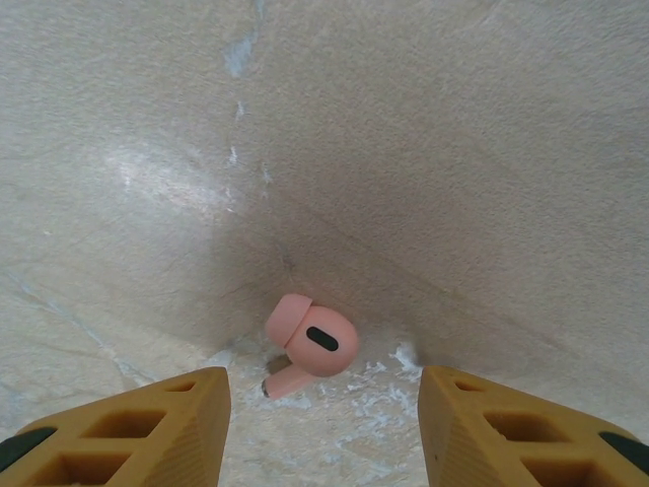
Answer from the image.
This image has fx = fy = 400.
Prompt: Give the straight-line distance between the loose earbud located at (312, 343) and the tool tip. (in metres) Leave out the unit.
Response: 0.012

